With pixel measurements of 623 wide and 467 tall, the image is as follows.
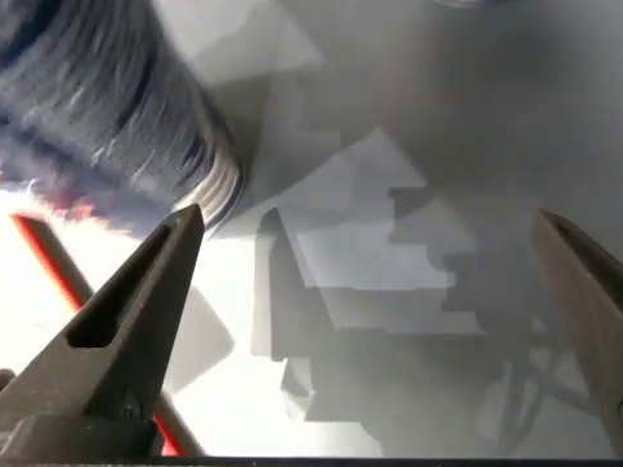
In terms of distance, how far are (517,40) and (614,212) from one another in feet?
0.304

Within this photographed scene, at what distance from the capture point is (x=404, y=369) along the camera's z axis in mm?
174

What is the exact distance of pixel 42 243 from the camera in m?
0.193

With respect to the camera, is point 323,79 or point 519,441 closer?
point 519,441

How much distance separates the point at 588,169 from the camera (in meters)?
0.184

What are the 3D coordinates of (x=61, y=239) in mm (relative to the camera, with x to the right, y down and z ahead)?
(-110, 3, 193)

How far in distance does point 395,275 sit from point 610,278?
0.320 ft

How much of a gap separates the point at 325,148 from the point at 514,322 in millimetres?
112

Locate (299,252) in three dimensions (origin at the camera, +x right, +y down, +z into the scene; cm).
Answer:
(-0.5, 0.8, 18.6)

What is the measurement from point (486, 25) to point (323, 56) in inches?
3.17

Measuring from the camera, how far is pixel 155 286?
0.298 ft

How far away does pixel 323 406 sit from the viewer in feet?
0.570

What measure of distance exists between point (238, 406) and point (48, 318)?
0.295 ft

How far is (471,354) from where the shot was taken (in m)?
0.173

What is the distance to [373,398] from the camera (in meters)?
0.173

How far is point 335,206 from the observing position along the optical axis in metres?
0.188

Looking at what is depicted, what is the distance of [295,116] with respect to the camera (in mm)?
196

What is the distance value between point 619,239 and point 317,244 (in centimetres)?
13.4

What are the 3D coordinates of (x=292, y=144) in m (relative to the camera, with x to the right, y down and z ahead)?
(-0.008, -0.041, 0.194)
